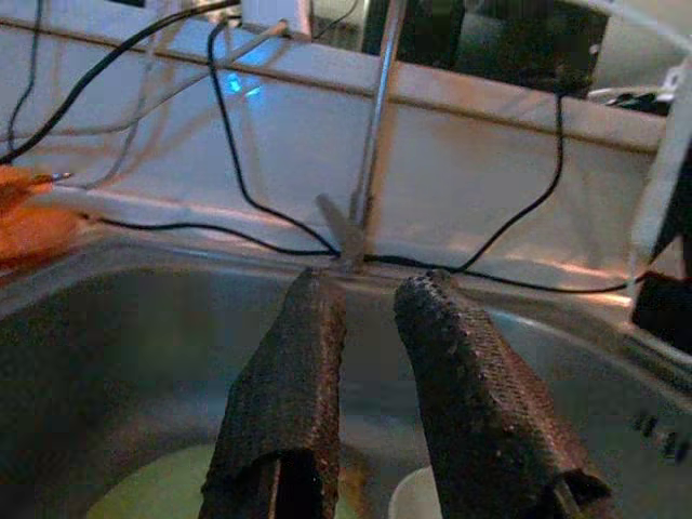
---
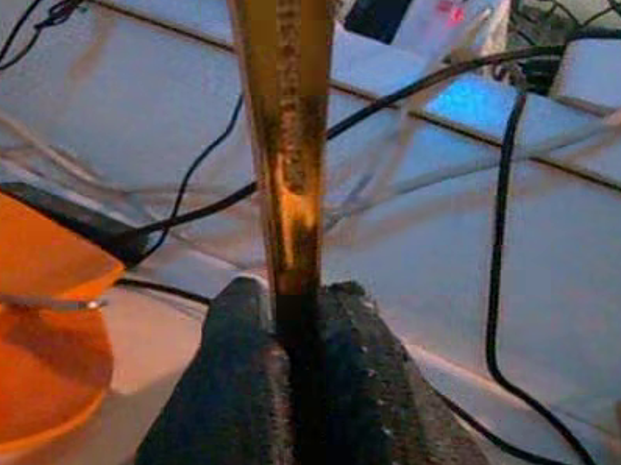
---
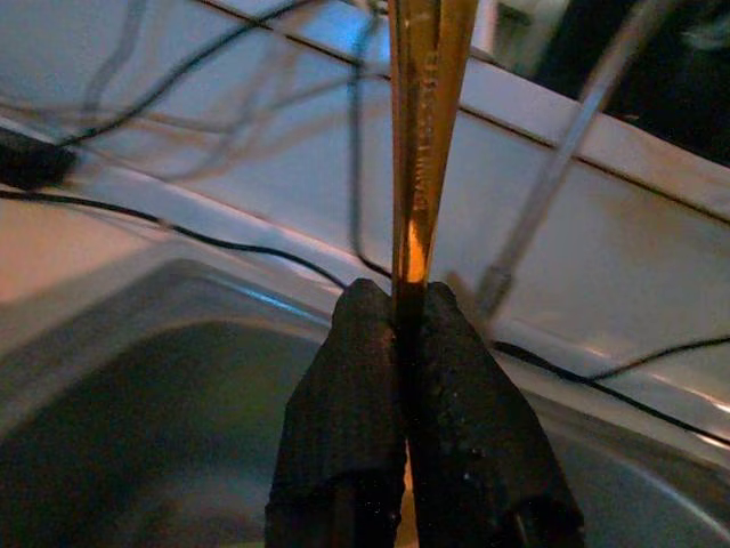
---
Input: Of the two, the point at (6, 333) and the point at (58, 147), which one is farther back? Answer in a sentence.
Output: The point at (58, 147) is farther.
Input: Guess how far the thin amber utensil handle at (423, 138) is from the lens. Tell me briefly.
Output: 6.9 cm or so.
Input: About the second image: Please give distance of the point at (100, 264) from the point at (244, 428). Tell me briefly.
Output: Somewhere around 28.3 cm.
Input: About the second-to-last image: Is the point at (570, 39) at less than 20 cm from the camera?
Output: nope
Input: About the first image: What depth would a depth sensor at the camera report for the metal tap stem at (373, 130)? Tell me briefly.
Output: Depth: 45.9 cm.
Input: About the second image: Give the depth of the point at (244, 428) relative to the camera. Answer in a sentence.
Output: The camera is 6.1 cm from the point at (244, 428).
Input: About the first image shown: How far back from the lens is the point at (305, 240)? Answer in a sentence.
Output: It's about 52.0 cm away.
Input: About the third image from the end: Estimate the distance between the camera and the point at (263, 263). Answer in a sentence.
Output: It's 46.2 cm away.
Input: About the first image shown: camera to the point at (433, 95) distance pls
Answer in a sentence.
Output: That's 48.7 cm.
